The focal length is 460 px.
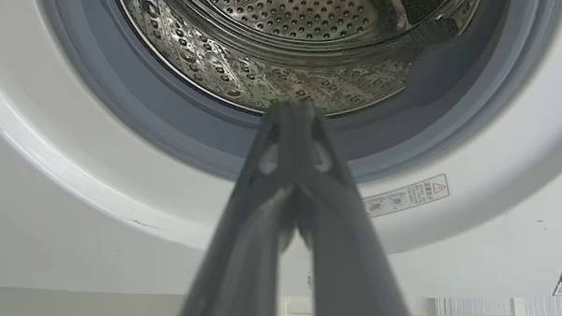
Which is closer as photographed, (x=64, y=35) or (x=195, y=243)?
(x=64, y=35)

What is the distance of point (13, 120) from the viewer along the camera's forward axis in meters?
0.376

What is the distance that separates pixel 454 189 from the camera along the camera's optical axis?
15.26 inches

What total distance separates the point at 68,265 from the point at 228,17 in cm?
41.1

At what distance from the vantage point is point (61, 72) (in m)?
0.354

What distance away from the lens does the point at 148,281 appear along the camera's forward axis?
486 millimetres

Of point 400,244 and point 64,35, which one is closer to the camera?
point 64,35

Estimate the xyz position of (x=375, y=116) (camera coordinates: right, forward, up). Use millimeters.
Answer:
(85, 415, 37)

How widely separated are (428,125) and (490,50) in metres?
0.075

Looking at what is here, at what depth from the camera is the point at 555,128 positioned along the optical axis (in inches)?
13.10

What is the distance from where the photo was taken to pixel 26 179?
1.332 feet

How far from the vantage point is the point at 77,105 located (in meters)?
0.373

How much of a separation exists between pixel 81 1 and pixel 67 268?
0.289m

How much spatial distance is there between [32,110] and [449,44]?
34.0 centimetres

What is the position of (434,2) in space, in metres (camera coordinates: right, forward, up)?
(0.229, 0.656, 0.232)

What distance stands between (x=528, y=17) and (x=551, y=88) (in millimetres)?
63

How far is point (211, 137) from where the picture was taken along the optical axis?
397 millimetres

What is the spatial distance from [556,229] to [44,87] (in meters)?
0.429

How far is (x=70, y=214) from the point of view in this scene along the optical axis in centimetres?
43.0

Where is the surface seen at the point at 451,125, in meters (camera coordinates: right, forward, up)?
(0.128, 0.343, 0.024)
